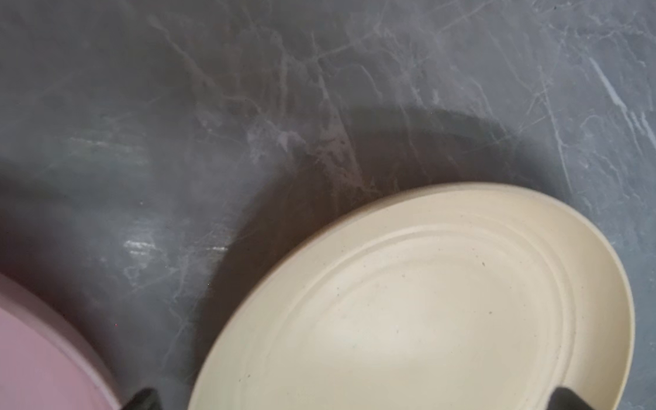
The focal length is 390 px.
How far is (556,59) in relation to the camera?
15.1 centimetres

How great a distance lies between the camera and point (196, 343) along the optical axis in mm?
165

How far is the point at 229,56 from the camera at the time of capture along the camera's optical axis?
0.426 ft

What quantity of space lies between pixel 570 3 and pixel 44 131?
0.626 feet

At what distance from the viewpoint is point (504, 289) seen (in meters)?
0.186

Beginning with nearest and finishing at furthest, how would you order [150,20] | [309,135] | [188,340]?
[150,20], [309,135], [188,340]

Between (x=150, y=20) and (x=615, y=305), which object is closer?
(x=150, y=20)

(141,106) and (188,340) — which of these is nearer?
(141,106)

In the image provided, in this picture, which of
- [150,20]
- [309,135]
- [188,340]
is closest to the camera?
[150,20]

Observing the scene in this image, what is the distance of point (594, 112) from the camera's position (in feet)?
0.533

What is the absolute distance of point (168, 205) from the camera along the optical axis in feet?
0.470

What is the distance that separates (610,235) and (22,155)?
0.246 metres

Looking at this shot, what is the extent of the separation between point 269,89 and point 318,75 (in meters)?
0.018

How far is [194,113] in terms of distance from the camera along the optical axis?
0.134 metres

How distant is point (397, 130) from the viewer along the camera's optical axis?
0.489ft

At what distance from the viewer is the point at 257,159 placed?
0.470 feet

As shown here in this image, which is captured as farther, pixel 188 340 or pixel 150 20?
pixel 188 340

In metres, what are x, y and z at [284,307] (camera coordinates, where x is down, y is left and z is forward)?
(0.037, 0.017, 0.159)

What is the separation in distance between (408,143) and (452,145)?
0.019 meters

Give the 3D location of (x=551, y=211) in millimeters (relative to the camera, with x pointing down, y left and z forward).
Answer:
(2, -88, 147)

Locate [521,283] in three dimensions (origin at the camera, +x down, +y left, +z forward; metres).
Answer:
(0.035, -0.094, 0.185)

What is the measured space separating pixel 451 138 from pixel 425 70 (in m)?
0.028

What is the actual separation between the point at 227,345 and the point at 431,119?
0.354ft
